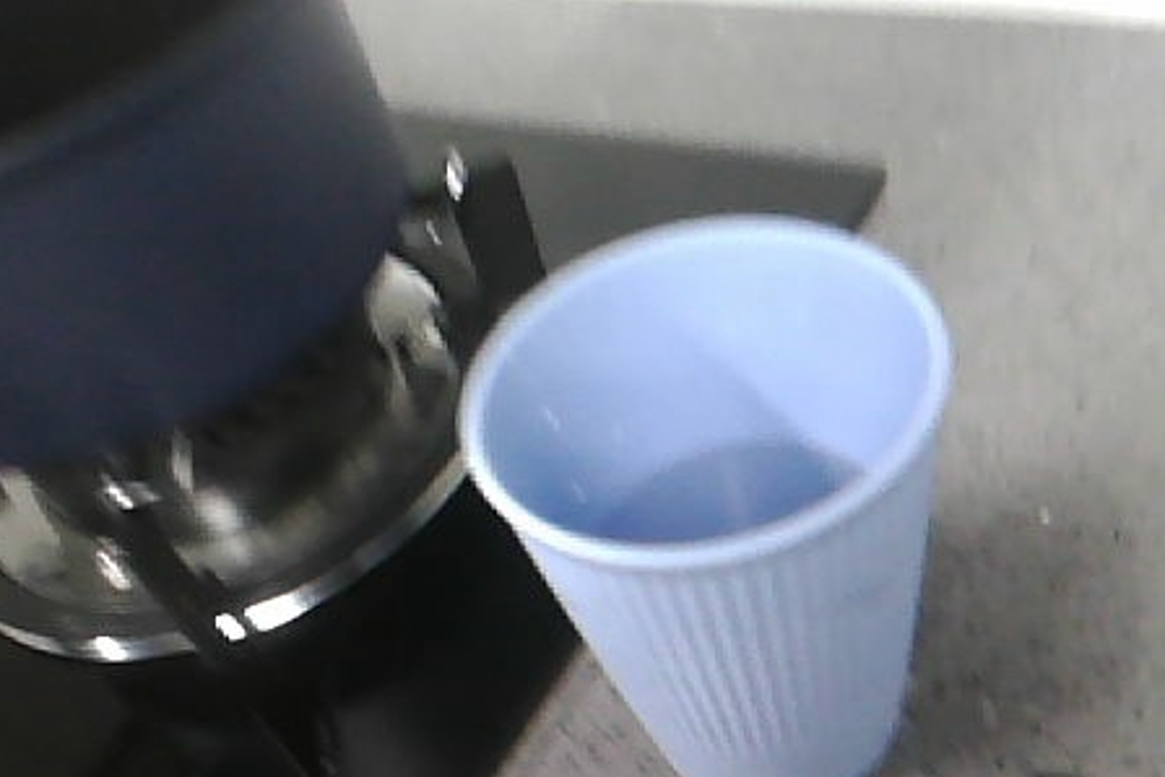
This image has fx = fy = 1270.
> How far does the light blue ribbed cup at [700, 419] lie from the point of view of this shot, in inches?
10.3 inches
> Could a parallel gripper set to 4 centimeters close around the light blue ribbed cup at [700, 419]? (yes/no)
no
